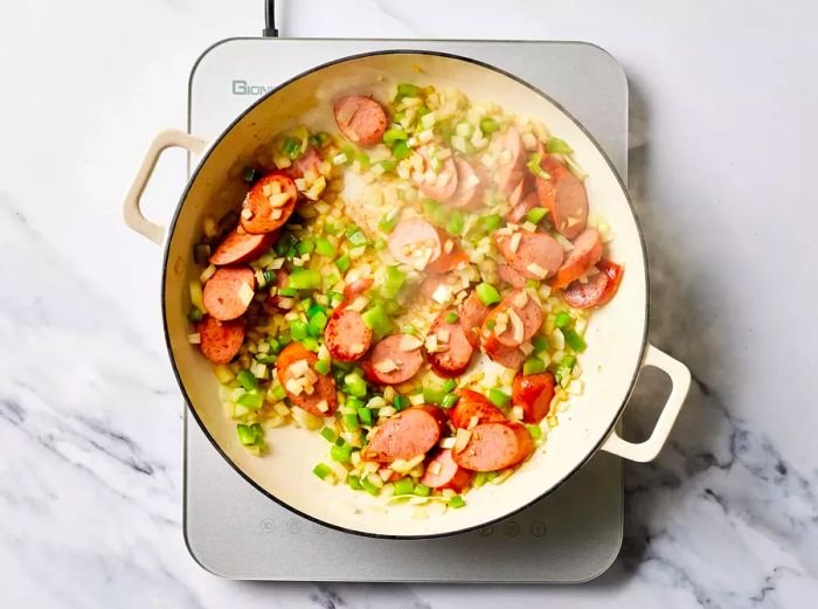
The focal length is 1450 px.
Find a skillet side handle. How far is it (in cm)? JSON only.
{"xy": [665, 415], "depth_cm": 87.3}
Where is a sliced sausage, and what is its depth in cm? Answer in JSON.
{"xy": [406, 435], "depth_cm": 92.6}
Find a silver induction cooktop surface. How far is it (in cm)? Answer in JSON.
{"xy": [461, 558], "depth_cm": 94.5}
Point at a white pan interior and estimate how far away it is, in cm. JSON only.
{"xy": [311, 448], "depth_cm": 94.0}
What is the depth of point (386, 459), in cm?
92.6
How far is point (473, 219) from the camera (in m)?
0.94
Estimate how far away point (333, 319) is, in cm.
93.2
